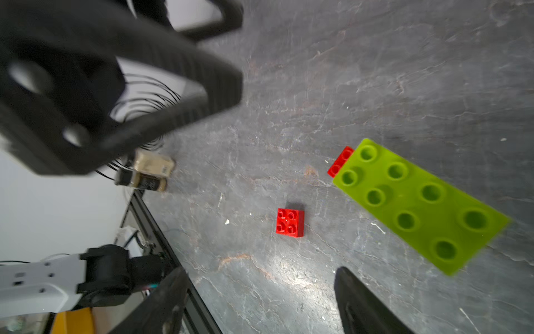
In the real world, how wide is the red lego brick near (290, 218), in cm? 3.5 centimetres
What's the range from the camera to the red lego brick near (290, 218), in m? 0.239 metres
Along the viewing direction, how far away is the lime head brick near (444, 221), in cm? 8.0 centimetres
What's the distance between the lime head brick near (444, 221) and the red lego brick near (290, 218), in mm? 169 millimetres
